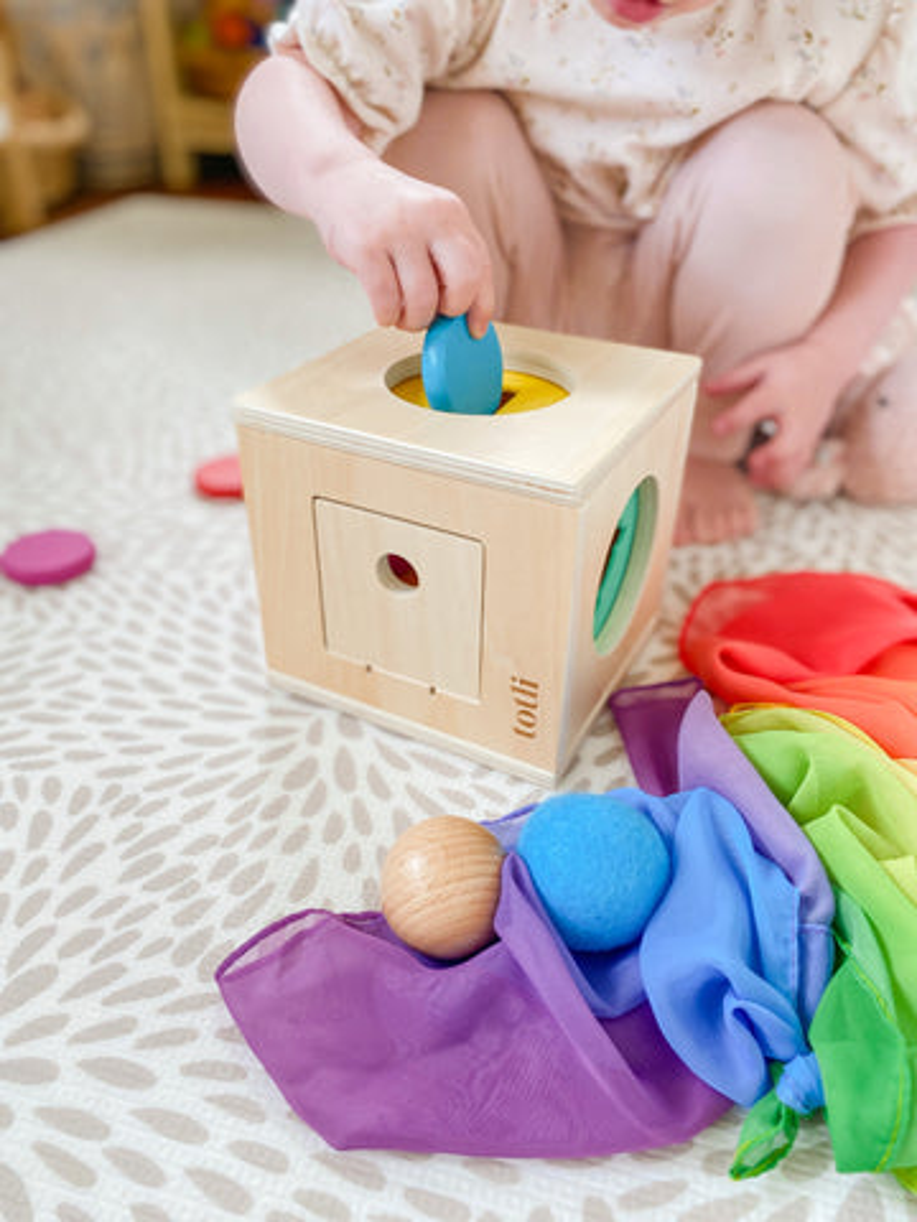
Comparing the wooden box @ (467, 535) with the wicker basket @ (52, 141), the nearer to the camera is the wooden box.
In the real scene, the wicker basket @ (52, 141) and the wooden toy box lid @ (482, 441) are separated by 104 cm, point to point.
Looking through the camera, the blue felt ball @ (594, 866) is about 49 cm away.
The Euclidean distance from the surface at (666, 714) to the blue felt ball @ (594, 866) measures 13 cm.
